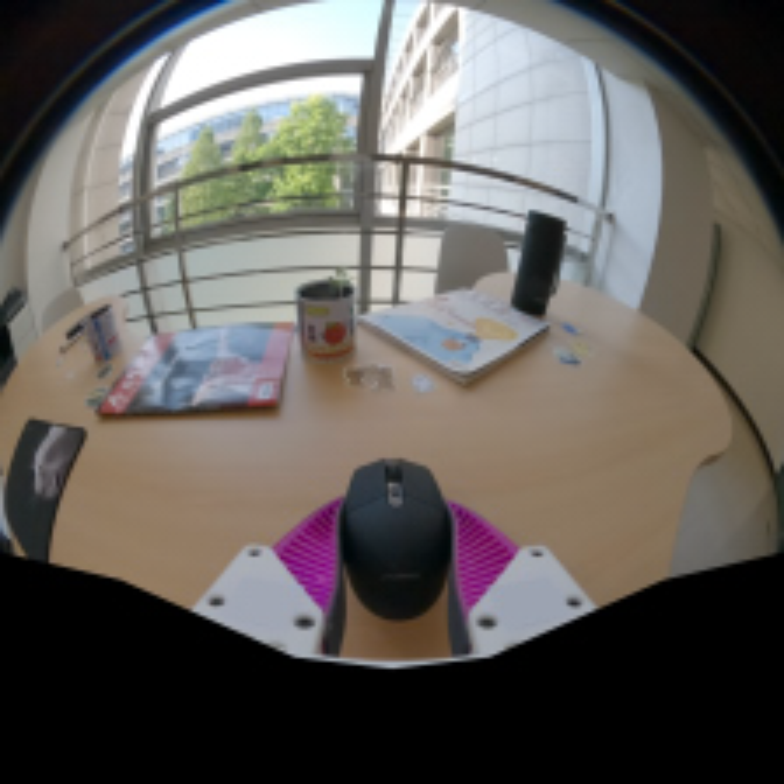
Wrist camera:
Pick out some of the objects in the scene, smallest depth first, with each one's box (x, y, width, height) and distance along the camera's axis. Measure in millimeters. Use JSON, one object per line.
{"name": "green potted plant", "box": [298, 266, 59, 94], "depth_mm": 340}
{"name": "red magazine", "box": [98, 322, 196, 94], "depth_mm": 347}
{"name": "small sticker", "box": [413, 374, 21, 18], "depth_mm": 351}
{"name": "small sticker", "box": [343, 364, 53, 28], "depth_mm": 357}
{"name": "small sticker", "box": [553, 346, 28, 18], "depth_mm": 443}
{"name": "small sticker", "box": [567, 336, 28, 24], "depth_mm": 472}
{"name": "black cylindrical speaker", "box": [511, 210, 56, 105], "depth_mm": 500}
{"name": "white chair", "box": [434, 224, 74, 70], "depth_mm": 1203}

